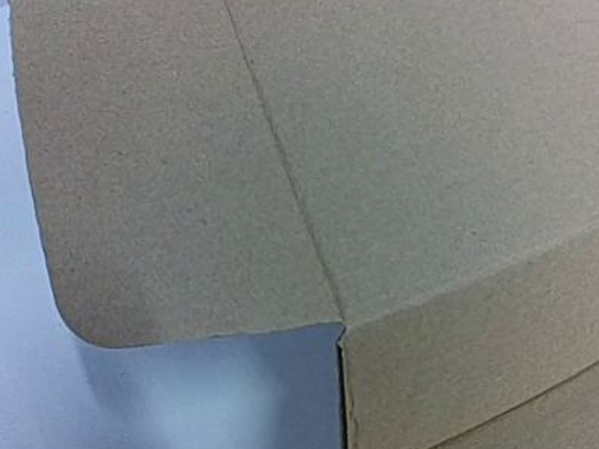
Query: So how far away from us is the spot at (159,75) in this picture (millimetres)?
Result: 119
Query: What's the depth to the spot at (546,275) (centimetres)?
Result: 12.8
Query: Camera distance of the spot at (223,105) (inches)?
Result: 4.7
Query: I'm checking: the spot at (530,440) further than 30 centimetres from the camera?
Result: no
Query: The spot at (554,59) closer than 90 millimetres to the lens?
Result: no
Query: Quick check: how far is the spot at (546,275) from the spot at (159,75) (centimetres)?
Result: 11.3
